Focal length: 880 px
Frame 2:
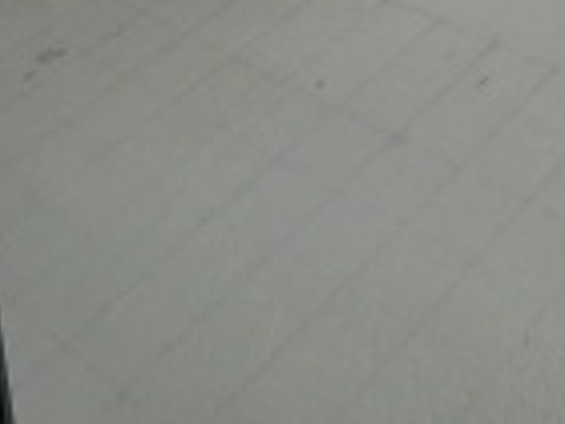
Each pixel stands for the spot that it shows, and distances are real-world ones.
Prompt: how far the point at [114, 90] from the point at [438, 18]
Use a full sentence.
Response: The estimated distance from the point at [438, 18] to the point at [114, 90] is 0.097 m.

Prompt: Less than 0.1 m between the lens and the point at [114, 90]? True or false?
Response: false

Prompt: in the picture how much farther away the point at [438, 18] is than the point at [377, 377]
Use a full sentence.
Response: Depth-wise, the point at [438, 18] exceeds the point at [377, 377] by 0.081 m.

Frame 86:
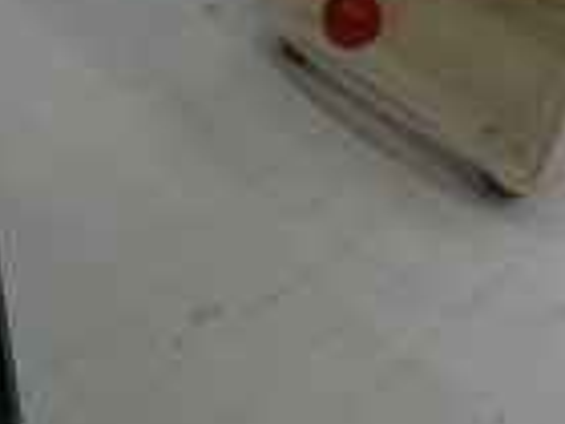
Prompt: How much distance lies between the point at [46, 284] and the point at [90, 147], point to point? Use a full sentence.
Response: The distance separating the point at [46, 284] and the point at [90, 147] is roughly 0.057 m.

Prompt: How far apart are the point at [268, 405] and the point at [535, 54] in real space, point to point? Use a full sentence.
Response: The direct distance between the point at [268, 405] and the point at [535, 54] works out to 0.115 m.

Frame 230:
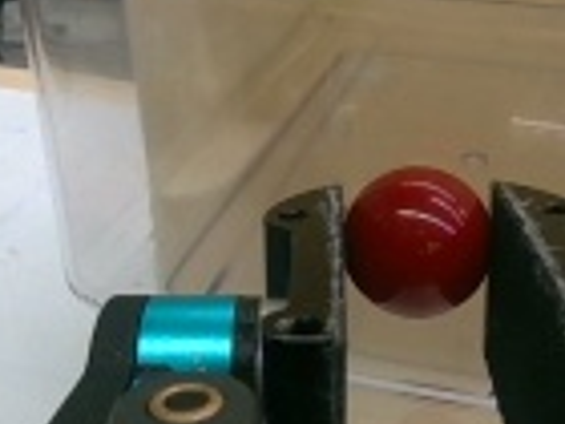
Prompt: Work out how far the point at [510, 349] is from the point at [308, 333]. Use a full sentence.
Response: Measured in 3D, the distance from the point at [510, 349] to the point at [308, 333] is 0.034 m.

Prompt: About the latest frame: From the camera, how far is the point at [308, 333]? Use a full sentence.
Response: The distance from the camera to the point at [308, 333] is 0.081 m.

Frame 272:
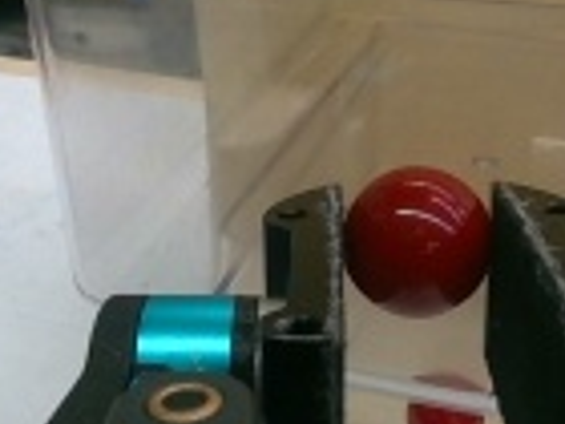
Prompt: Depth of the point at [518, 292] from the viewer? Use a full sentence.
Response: From where the picture was taken, the point at [518, 292] is about 0.099 m away.

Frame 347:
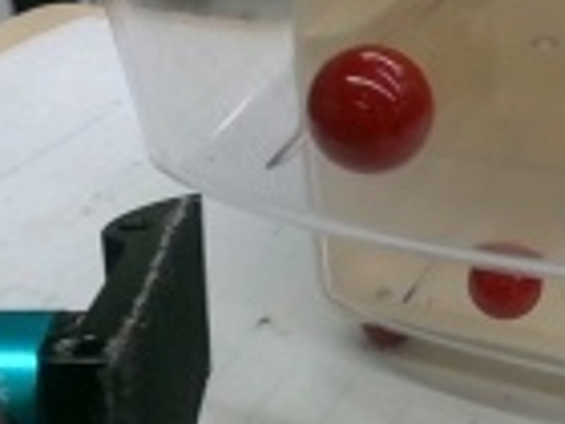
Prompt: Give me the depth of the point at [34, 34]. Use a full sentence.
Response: The camera is separated from the point at [34, 34] by 0.608 m.

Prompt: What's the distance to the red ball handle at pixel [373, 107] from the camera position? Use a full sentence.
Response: The distance between the lens and the red ball handle at pixel [373, 107] is 0.118 m.

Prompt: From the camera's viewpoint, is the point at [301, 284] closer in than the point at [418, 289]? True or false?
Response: false

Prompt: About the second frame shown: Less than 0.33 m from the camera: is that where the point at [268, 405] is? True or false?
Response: true

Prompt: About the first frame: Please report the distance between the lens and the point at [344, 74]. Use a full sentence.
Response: From where the picture was taken, the point at [344, 74] is about 0.247 m away.

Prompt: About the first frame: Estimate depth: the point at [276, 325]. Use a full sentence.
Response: Along the camera's viewing axis, the point at [276, 325] is 0.191 m out.

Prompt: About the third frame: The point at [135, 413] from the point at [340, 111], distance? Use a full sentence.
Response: The point at [135, 413] and the point at [340, 111] are 0.091 m apart.

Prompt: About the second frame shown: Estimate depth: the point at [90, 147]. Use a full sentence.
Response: Measured from the camera, the point at [90, 147] is 0.286 m away.

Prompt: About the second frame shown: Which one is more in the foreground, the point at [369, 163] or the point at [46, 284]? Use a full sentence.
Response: When the point at [369, 163] and the point at [46, 284] are compared by distance to the camera, the closer is the point at [46, 284].

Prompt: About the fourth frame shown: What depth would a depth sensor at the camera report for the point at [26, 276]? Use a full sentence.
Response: The point at [26, 276] sits 0.347 m from the camera.

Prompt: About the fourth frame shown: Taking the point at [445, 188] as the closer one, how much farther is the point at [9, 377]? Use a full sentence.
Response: Subtracting the depth of the point at [445, 188] from that of the point at [9, 377] gives 0.174 m.

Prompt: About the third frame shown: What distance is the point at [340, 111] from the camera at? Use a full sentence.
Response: The camera is separated from the point at [340, 111] by 0.150 m.

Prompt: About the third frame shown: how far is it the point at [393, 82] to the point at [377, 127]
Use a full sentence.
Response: The vector from the point at [393, 82] to the point at [377, 127] has a length of 0.009 m.

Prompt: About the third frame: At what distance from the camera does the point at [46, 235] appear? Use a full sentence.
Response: The point at [46, 235] is at a depth of 0.369 m.

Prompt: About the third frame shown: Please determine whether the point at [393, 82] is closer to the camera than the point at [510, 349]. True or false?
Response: false

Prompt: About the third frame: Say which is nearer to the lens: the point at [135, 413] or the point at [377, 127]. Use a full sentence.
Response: Of the point at [135, 413] and the point at [377, 127], the one in front from the camera's view is the point at [135, 413].

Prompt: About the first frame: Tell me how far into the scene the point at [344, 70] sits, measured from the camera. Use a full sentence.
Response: The point at [344, 70] has a depth from the camera of 0.248 m.

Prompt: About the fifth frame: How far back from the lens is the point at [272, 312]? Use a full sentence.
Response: The point at [272, 312] is at a depth of 0.296 m.

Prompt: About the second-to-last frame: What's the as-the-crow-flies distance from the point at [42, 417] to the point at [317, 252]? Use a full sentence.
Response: The direct distance between the point at [42, 417] and the point at [317, 252] works out to 0.207 m.

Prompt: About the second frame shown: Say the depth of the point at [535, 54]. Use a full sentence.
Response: The distance from the camera to the point at [535, 54] is 0.230 m.

